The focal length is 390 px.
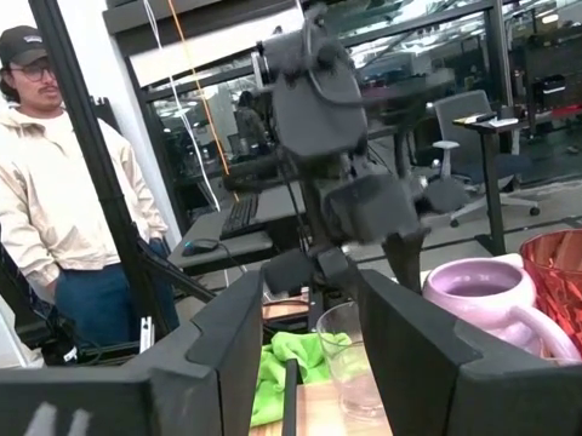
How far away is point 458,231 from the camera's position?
3360mm

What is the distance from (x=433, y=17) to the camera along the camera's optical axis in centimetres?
359.5

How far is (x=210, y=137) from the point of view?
3808mm

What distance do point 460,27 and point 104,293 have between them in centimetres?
370.7

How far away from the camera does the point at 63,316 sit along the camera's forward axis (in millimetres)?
834

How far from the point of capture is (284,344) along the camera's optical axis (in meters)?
0.669

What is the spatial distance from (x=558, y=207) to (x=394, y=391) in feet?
12.910

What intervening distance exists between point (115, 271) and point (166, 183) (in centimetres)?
259.8

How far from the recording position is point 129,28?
353.9 centimetres

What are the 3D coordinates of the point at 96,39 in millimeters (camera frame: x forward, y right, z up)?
(3465, -1757, 1614)

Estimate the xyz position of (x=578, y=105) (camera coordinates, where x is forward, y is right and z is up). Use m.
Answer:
(2.225, 1.602, 0.625)

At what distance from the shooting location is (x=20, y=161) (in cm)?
127.2

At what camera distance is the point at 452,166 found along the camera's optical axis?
11.430 ft

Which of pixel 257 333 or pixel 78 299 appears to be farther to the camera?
pixel 78 299

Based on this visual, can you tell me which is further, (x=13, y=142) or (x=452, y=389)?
(x=13, y=142)

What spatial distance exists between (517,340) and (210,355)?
1.017 ft

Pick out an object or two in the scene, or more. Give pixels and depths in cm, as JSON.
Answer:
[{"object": "person", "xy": [64, 207], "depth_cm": 133.2}]
